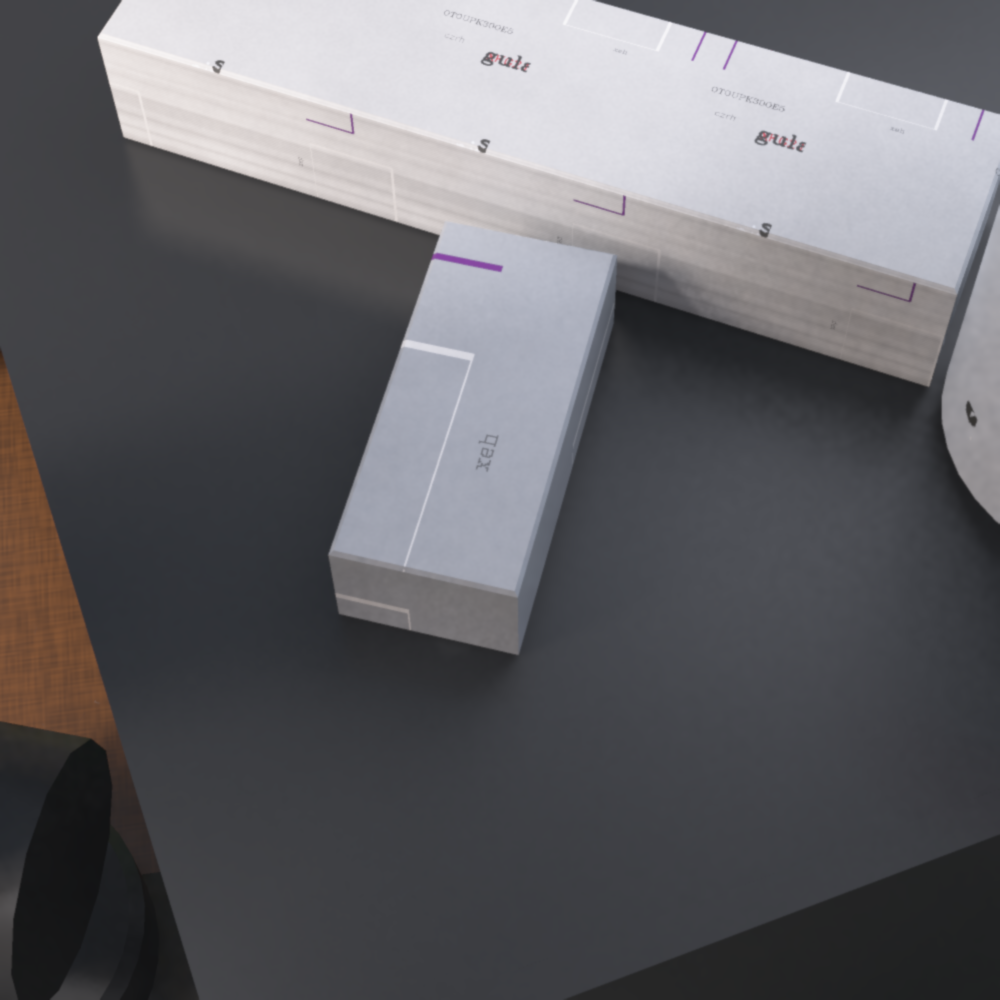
The box near (476, 438) has a depth from the camera of 39.4 cm.
Comparing how far pixel (57, 764) and pixel (443, 645) are from the camera, the farther is pixel (57, 764).
Taking depth into account, pixel (766, 972) and pixel (443, 645) are 9.1 cm apart.
In camera coordinates, pixel (783, 555) has a depth of 40.9 cm.
The distance of pixel (317, 228) from the box near (476, 438) is about 8.6 cm.
